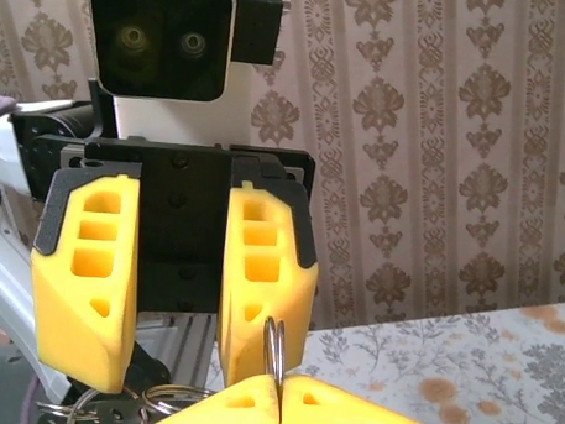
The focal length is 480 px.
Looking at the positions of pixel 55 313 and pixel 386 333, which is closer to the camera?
pixel 55 313

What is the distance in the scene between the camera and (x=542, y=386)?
1.718ft

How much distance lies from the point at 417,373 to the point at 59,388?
39.0cm

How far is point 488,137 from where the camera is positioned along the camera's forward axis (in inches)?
26.22

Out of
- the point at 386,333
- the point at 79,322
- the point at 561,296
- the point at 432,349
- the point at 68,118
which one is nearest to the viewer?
the point at 79,322

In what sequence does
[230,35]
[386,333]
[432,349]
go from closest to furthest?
[230,35], [432,349], [386,333]

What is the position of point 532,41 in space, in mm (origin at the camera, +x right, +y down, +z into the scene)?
(321, -220, 624)

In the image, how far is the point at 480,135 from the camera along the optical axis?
2.181 feet

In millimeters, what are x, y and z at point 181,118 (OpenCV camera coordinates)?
(-39, -36, 184)

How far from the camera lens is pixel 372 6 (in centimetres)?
61.0

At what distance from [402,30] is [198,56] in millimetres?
532

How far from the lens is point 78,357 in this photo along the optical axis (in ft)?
0.387

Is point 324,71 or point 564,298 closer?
point 324,71

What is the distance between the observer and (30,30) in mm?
617

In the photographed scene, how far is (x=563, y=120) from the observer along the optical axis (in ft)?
2.160

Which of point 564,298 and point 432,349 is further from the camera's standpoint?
point 564,298

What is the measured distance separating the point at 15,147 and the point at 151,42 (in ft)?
0.631

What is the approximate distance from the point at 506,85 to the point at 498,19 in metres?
0.085

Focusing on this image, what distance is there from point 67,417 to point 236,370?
1.055 feet

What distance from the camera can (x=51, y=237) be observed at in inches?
5.09

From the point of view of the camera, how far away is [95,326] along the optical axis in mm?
113

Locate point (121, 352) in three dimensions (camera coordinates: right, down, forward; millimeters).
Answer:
(-38, 33, 113)

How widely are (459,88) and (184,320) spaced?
517 mm
